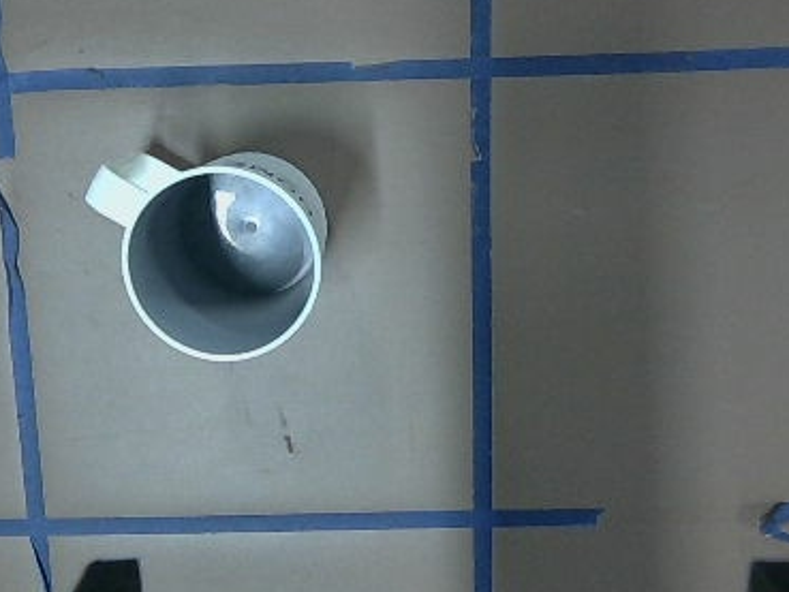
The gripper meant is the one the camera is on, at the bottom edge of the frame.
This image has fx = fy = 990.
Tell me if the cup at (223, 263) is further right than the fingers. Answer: no
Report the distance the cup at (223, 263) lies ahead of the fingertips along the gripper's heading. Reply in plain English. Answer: Ignoring sideways offset, the cup at (223, 263) is ahead of the fingertips along the approach axis by 35 centimeters.
